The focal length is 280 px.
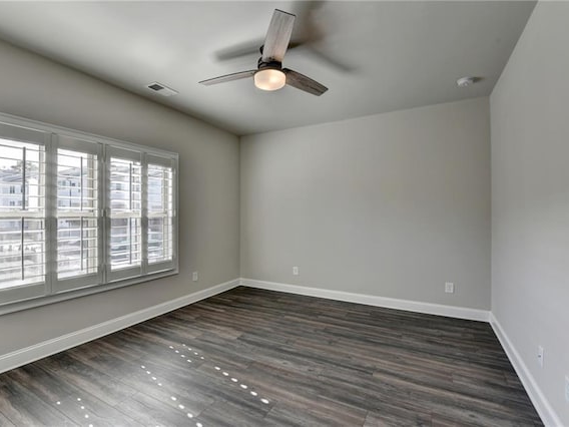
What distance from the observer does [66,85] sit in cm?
270

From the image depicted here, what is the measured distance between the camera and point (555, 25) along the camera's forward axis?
1.63m

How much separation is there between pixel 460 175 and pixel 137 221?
4.04m

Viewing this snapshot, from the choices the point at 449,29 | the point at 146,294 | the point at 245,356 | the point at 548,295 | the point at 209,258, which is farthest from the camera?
the point at 209,258

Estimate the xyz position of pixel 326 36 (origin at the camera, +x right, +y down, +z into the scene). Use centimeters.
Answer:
(34, -143, 224)

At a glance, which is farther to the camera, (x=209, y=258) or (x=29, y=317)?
(x=209, y=258)

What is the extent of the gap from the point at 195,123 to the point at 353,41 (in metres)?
2.66

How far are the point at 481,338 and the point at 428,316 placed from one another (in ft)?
2.25

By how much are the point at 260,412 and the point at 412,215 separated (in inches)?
118

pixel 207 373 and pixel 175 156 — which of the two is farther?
pixel 175 156

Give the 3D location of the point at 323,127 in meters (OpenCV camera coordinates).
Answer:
(0.61, -1.36, 4.36)

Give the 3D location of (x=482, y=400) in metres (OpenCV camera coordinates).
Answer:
(1.41, 1.33, 1.96)

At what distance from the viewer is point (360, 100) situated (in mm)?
3482

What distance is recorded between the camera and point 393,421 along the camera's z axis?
5.83 feet

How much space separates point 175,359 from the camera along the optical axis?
2.53 m

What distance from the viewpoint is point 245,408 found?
1901 millimetres

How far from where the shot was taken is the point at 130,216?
10.6 feet

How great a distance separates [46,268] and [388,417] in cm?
302

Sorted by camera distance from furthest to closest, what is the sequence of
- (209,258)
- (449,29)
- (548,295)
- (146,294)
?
(209,258) > (146,294) > (449,29) > (548,295)

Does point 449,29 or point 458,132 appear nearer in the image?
point 449,29

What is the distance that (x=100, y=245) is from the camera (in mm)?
2936

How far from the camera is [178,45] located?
93.3 inches

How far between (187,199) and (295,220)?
5.64 ft
